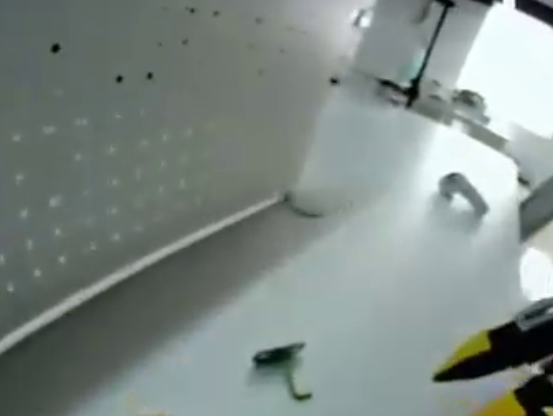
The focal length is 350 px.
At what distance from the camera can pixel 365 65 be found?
467.3cm

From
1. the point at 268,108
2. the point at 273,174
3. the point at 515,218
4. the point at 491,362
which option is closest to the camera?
the point at 491,362

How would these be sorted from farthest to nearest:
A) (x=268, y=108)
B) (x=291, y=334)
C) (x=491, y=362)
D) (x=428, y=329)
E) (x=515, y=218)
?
(x=515, y=218)
(x=268, y=108)
(x=428, y=329)
(x=291, y=334)
(x=491, y=362)

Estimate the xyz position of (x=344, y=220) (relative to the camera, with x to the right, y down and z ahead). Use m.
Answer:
(0.096, 0.017, 0.491)

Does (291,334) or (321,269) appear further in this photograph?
(321,269)

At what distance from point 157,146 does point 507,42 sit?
553.8 centimetres

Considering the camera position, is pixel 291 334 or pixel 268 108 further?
pixel 268 108

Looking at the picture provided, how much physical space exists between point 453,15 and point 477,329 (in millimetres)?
5491

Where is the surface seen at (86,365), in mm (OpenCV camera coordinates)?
(-150, 109, 218)

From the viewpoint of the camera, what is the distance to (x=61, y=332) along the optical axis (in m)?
0.236

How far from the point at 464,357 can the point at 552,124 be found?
5.414 meters

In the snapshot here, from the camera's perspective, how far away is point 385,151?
86.1 centimetres

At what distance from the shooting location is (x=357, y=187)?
606 mm

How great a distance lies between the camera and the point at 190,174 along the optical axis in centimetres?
32.8

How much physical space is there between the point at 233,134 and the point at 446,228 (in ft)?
1.321

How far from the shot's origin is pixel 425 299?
368mm

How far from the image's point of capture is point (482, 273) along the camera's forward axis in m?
0.451

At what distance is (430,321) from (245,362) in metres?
0.208

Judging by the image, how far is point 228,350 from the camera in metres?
0.263

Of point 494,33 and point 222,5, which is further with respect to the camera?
point 494,33

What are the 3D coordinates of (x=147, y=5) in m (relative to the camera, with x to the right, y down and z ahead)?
(-0.095, -0.139, 0.201)

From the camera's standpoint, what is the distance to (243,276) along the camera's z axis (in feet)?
1.127

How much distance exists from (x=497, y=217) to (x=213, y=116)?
667 mm
